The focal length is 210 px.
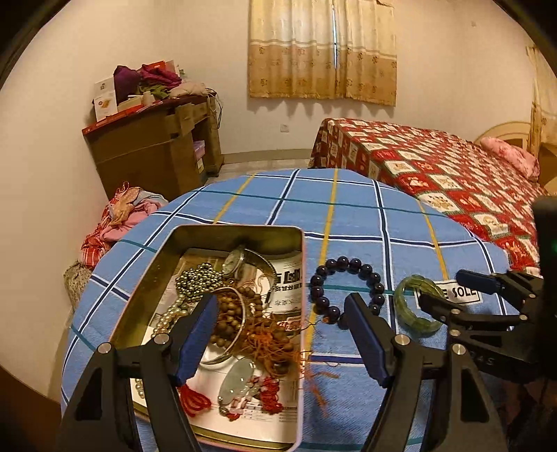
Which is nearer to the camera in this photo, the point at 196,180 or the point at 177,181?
the point at 177,181

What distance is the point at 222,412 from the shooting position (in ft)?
0.383

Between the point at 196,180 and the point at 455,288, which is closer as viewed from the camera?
the point at 455,288

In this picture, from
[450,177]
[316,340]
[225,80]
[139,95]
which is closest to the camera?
[316,340]

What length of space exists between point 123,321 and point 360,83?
230.5 centimetres

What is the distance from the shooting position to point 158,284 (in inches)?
7.70

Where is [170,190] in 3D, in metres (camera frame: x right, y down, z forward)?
(-0.622, -0.282, 1.074)

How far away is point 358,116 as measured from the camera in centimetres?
186.8

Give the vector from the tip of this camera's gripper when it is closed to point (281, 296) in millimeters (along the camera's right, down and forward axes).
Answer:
(1, 20, 72)

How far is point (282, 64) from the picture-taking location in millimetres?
1466

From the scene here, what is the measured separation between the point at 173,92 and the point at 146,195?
2.417ft

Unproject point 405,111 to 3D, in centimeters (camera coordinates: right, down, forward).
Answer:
(136.7, -141.4, 174.1)

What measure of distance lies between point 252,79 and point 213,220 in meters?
1.910

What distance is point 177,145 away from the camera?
0.975m

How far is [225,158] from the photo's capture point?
2113mm

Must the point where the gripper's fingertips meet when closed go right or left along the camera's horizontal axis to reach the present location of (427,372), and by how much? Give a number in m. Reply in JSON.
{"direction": "right", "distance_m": 0.058}

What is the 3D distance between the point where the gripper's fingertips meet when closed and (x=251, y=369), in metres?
0.072

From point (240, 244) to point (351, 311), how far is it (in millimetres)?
163

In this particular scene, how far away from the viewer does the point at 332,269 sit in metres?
0.225

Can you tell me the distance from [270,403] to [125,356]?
0.107 meters

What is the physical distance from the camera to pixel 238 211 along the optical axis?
317 mm

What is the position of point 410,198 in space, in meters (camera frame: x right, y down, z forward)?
(0.234, -0.076, 0.332)

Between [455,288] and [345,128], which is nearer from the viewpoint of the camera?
[455,288]

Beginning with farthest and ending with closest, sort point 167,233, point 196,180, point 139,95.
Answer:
point 196,180 > point 139,95 > point 167,233

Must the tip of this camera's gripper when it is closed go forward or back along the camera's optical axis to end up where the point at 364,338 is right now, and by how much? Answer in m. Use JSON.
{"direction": "back", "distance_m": 0.046}

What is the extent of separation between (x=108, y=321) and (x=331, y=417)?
9.18 inches

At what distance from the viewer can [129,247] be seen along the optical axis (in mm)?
252
